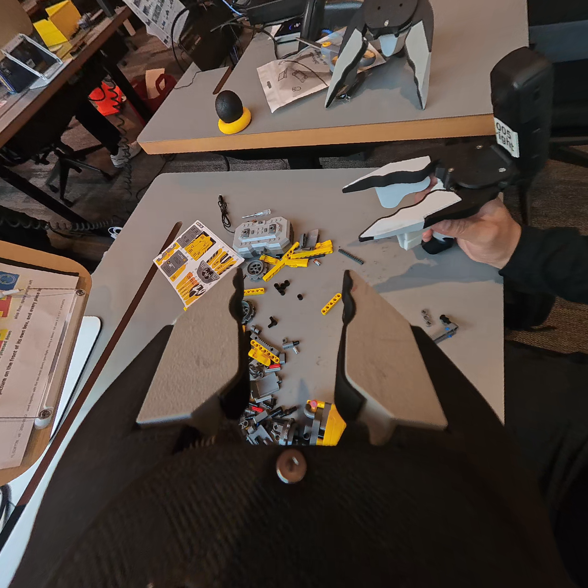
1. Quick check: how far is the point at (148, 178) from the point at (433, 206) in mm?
2243 mm
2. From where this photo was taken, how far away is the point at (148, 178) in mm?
1913 mm
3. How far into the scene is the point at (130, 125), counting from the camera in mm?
2424 mm
